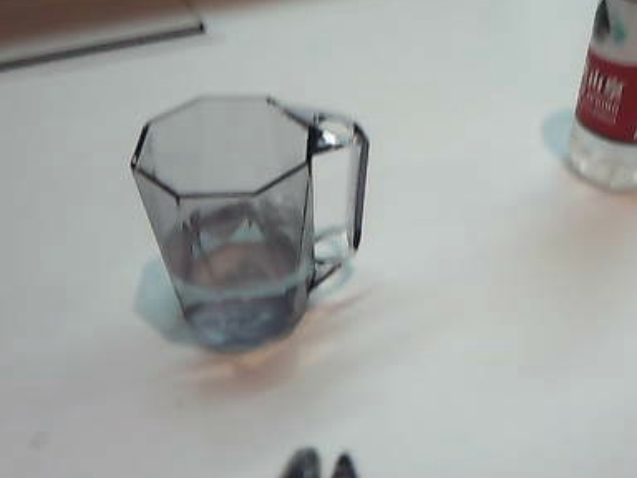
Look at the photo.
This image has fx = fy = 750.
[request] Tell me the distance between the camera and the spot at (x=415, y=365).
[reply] That's 14.8 inches.
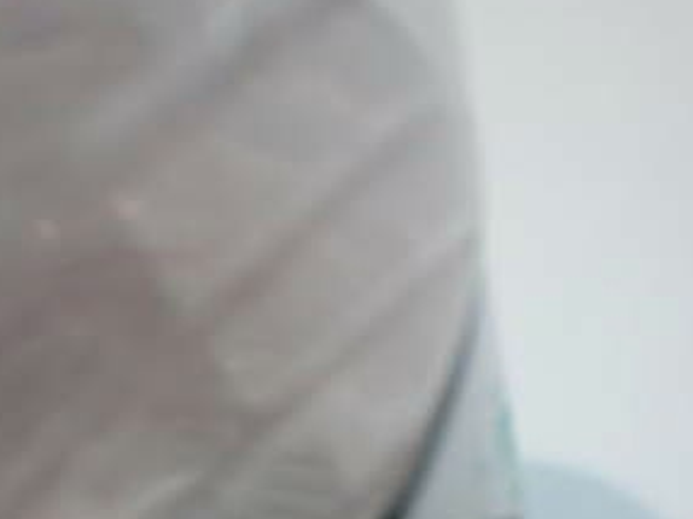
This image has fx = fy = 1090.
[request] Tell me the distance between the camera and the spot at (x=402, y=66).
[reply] That's 11.0 inches.
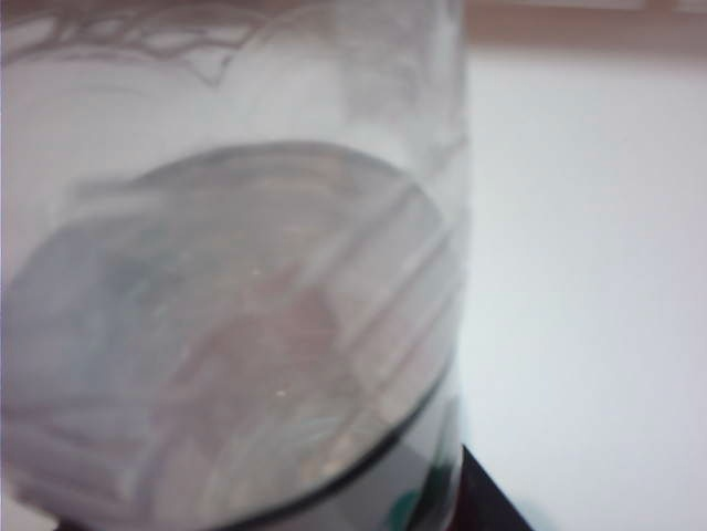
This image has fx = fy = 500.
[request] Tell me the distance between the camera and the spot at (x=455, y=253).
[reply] That's 9.5 inches.
